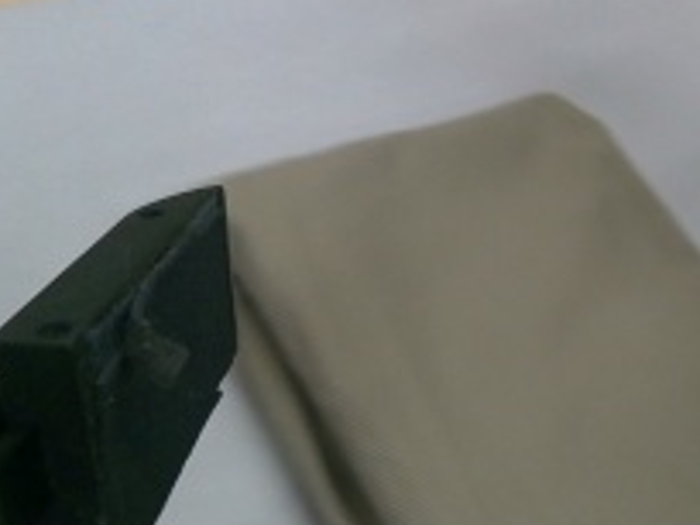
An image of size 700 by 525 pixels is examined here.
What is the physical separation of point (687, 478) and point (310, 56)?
0.637 ft

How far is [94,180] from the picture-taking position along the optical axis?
222 millimetres

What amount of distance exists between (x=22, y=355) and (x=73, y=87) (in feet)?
0.64

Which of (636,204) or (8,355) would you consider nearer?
(8,355)

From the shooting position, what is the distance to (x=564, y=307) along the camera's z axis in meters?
0.24

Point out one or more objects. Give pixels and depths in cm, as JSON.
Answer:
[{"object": "cloth", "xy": [574, 375], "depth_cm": 22.5}]

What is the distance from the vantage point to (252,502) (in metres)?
0.18

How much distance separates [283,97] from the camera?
263mm

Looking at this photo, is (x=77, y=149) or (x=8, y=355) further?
(x=77, y=149)

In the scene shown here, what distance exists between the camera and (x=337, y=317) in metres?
0.21

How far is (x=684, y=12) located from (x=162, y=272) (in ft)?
1.31

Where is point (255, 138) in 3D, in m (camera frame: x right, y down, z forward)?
(-0.030, -0.041, 0.249)

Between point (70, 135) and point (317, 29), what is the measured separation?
10.7cm

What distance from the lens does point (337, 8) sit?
30.3 cm

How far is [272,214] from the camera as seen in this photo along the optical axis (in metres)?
0.23

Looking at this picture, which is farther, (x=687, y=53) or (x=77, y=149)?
(x=687, y=53)

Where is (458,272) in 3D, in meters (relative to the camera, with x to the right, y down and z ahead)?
(0.035, 0.003, 0.235)

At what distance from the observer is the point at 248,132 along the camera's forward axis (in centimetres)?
24.9
